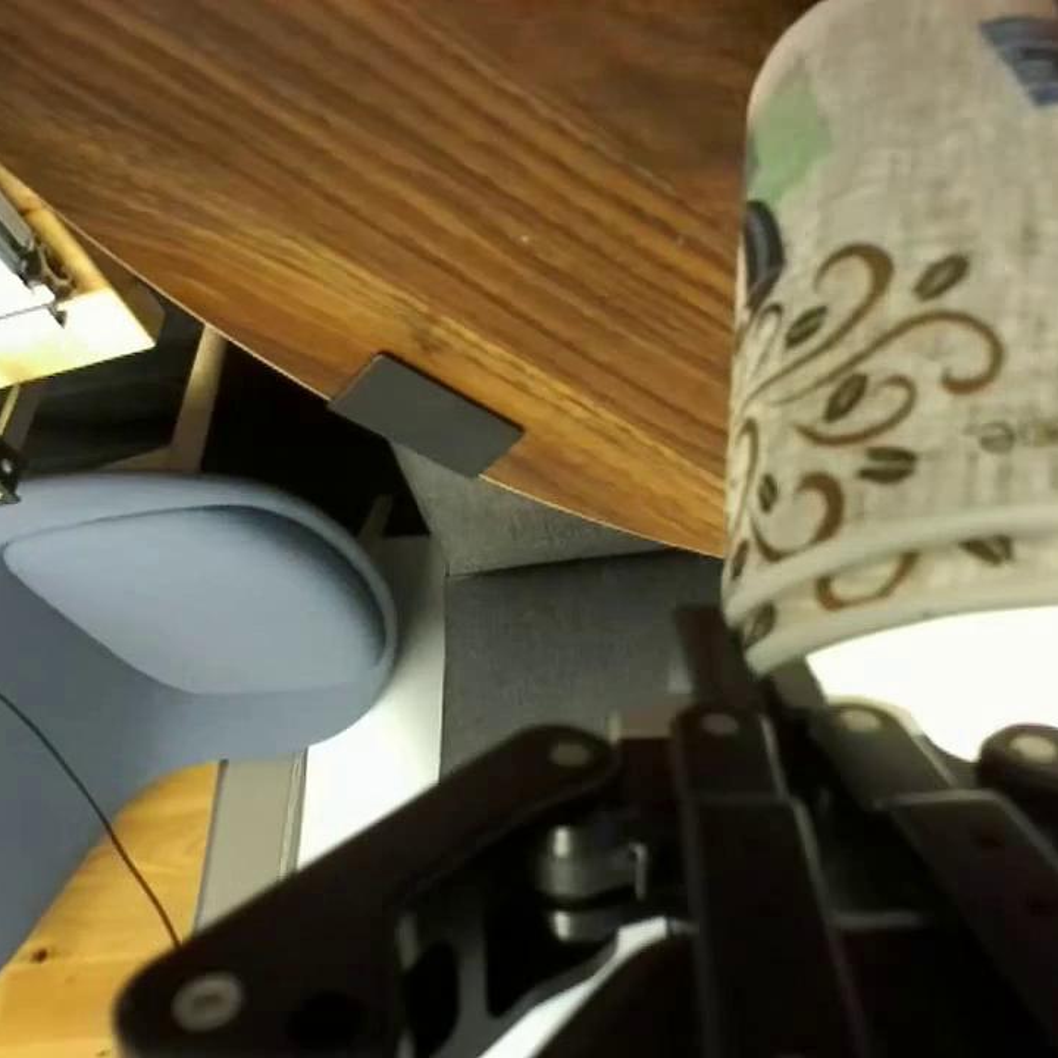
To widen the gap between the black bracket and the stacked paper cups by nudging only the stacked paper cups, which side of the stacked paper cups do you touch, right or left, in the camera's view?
left

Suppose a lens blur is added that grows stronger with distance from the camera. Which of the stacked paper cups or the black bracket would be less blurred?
the stacked paper cups

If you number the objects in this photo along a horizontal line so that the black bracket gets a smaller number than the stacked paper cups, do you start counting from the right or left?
left

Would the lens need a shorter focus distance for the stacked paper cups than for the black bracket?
yes

